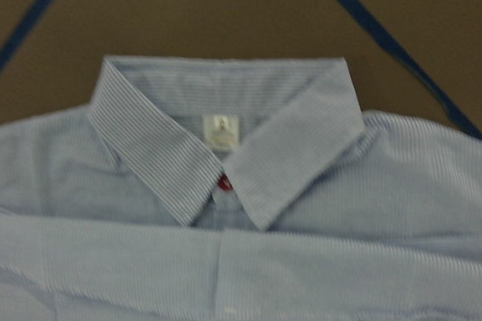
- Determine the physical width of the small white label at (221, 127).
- 23 millimetres.
